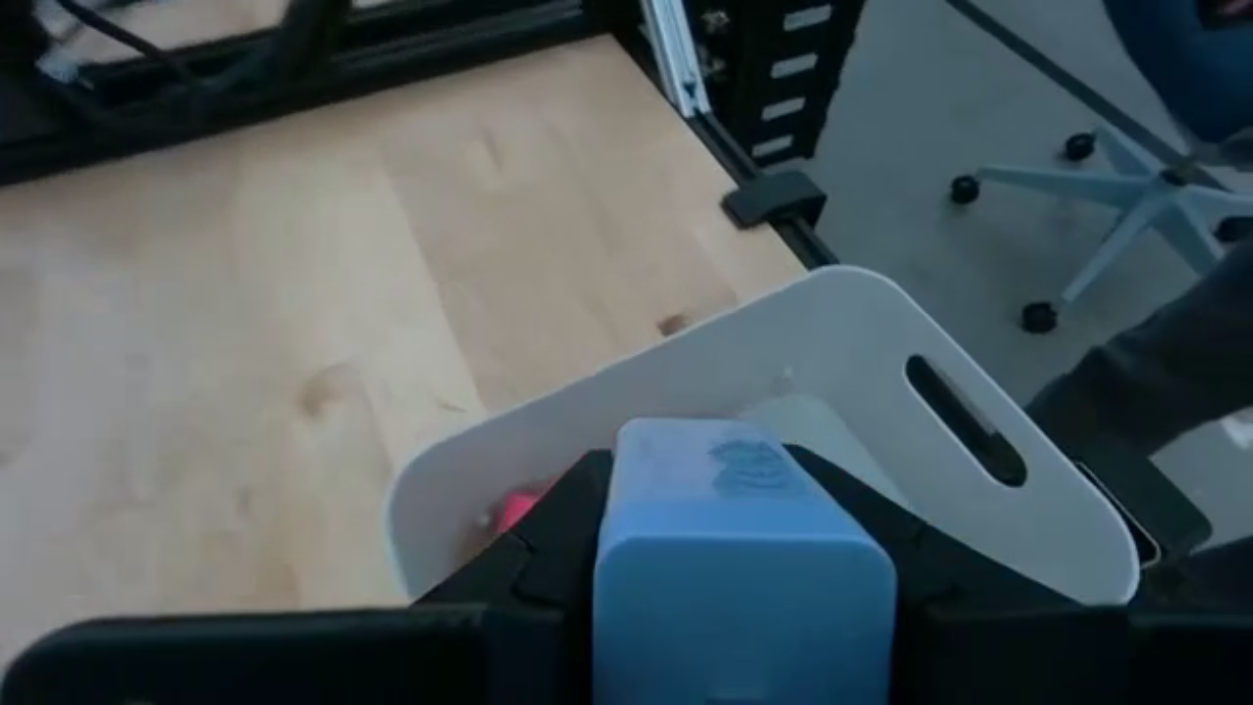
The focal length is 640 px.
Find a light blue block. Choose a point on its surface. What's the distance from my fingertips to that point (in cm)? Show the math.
Where the fingertips would meet: at (690, 469), depth ≈ 11.0 cm
Light blue block: at (741, 539), depth ≈ 5.8 cm
Ahead = object depth − fingertip depth = 5.8 − 11.0 = -5.2 cm
Right of the fingertips ≈ 0.0 cm
Down from the fingertips ≈ -0.2 cm
Distance = √(ahead² + right² + down²) = √((-5.2)² + 0.0² + (-0.2)²) = 5.2 cm
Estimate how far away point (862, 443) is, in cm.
27.4
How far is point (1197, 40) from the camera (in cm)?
94.0
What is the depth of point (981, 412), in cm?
21.4
